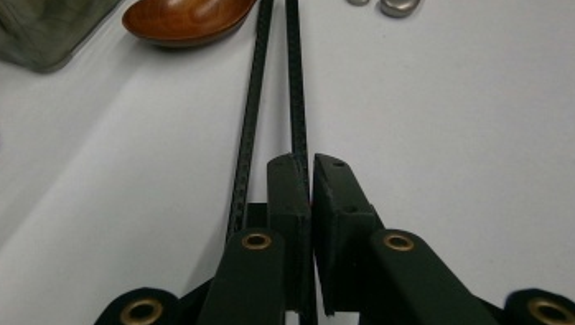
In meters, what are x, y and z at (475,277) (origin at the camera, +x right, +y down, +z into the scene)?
(0.062, 0.038, 0.120)

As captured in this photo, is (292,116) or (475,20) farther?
(475,20)

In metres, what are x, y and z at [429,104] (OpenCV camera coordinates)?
(0.061, -0.025, 0.158)

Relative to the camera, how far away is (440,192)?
136 mm

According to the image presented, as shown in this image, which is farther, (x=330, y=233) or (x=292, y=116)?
(x=292, y=116)

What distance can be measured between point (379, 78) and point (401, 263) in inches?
4.57

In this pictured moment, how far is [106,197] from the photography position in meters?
0.128

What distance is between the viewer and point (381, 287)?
0.213 ft

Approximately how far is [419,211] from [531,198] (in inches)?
1.74

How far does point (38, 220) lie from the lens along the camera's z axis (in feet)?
0.400

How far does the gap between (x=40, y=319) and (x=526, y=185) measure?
17.5 centimetres

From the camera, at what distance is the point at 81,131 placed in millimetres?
141

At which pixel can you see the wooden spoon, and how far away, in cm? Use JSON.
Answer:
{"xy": [196, 5], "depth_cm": 16.1}

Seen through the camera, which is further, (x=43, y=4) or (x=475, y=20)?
(x=475, y=20)

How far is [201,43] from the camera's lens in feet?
0.520

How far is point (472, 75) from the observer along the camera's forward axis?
0.168 metres

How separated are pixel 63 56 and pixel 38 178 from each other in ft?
0.191

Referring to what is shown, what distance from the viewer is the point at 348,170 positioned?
3.62 inches
